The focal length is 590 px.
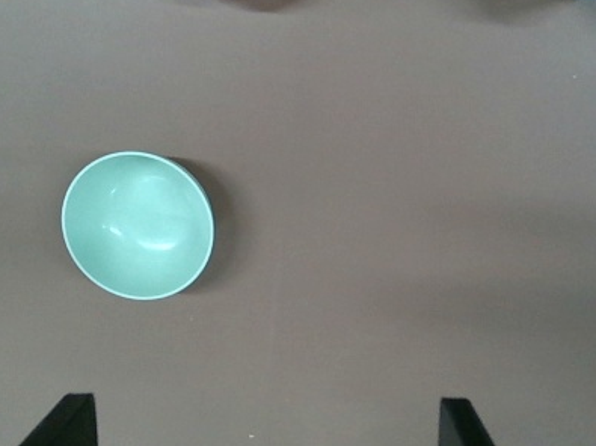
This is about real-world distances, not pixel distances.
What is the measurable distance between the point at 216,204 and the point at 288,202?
70 mm

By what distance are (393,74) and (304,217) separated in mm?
156

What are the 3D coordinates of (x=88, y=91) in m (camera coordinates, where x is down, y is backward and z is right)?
(-0.123, -0.540, -0.194)

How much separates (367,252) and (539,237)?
16.2cm

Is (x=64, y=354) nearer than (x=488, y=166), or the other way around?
(x=488, y=166)

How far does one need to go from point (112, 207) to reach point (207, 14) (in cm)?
20.0

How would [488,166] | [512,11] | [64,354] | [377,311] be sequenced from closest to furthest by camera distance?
[512,11] < [488,166] < [377,311] < [64,354]

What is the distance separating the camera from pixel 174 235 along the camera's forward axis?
569 millimetres

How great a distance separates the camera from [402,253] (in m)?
0.56

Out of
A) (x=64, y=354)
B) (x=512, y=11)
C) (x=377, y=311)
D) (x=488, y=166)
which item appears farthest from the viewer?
(x=64, y=354)

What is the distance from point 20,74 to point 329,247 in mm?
332

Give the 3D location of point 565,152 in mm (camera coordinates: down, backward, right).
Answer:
(-64, -520, 243)

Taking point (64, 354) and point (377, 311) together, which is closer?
point (377, 311)

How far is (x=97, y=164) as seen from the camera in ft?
1.69

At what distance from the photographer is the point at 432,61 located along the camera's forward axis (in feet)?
1.67

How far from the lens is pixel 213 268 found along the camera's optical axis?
579mm

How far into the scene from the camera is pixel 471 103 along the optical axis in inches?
20.26

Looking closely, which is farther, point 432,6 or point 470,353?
point 470,353

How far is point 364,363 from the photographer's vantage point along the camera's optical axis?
592 mm

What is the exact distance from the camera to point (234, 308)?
58.8 cm

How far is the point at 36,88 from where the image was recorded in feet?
1.78

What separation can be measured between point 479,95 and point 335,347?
0.28m

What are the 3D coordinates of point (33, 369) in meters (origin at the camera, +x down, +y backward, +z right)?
(0.154, -0.624, -0.277)
